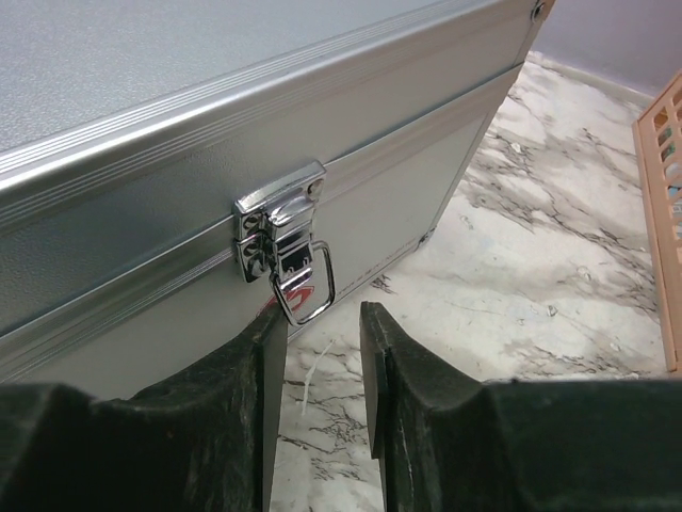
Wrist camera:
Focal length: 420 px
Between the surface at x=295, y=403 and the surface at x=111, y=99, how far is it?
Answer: It's about 6.5 inches.
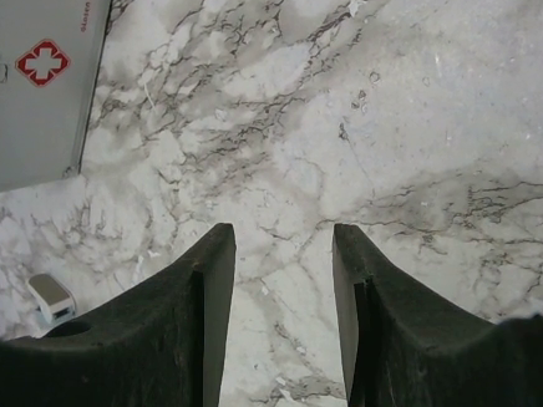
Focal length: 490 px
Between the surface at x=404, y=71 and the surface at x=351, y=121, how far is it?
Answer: It's about 1.6 inches.
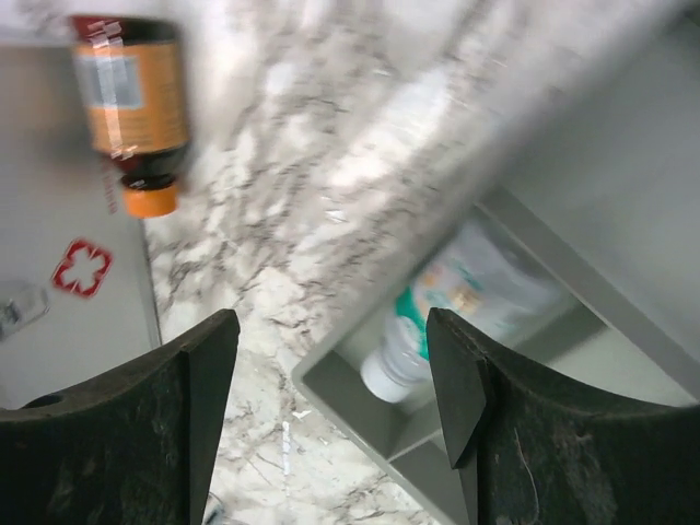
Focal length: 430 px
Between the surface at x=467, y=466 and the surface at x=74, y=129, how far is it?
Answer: It's about 9.9 inches.
